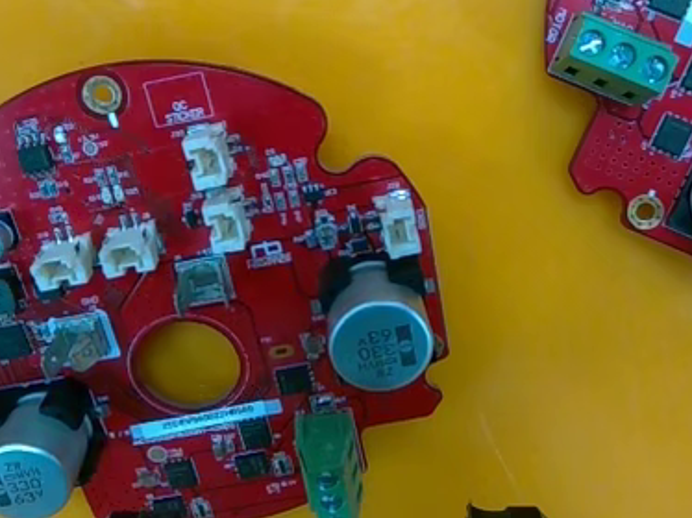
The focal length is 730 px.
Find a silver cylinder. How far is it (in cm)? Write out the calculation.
Pixel: (374, 332)
Edges: (356, 267), (394, 387)
Span in the image = sqrt((394 - 356)**2 + (387 - 267)**2) = 126 px
Physical span ~ 2.0 cm
Depth = focal length * physical span / span in the image = 730 * 2.0 / 126 = 11.6 cm
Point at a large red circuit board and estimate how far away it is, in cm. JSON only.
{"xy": [272, 308], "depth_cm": 12.5}
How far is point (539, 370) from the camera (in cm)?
13.7
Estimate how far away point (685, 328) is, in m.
0.136
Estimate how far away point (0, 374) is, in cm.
12.8
